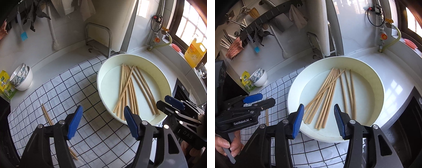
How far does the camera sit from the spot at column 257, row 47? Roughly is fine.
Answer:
around 0.33 m
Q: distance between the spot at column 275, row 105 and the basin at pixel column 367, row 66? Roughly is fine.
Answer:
around 0.42 m
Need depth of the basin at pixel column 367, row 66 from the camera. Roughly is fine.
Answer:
around 0.22 m
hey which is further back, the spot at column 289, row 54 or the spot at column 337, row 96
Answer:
the spot at column 289, row 54
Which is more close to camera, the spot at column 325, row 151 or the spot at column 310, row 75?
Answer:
the spot at column 325, row 151
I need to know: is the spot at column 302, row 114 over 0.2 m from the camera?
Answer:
no
